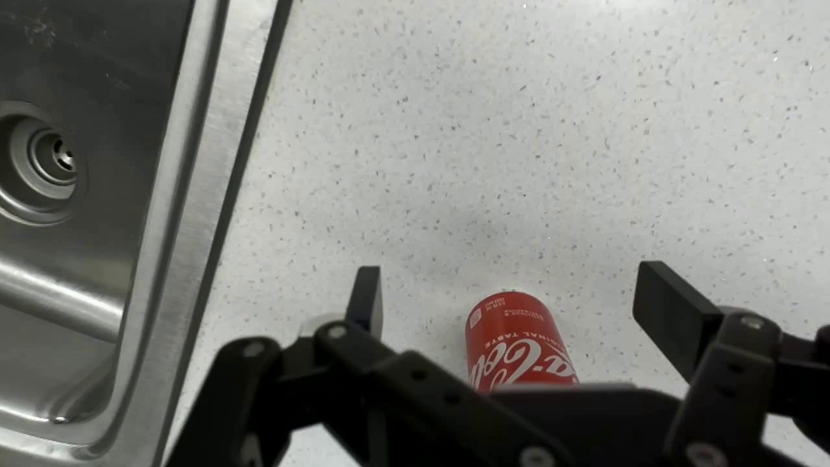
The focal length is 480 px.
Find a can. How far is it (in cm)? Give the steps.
Position in the image: (515, 337)
Opposite edges: (465, 343), (559, 336)
Size in the image = √((559 - 465)² + (343 - 336)²) = 94 px
Actual size ≈ 5.4 cm
Distance = focal length · actual size / size in the image = 480 · 5.4 / 94 = 27.6 cm
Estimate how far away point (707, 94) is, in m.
0.254
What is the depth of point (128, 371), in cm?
31.4
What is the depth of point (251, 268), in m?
0.298
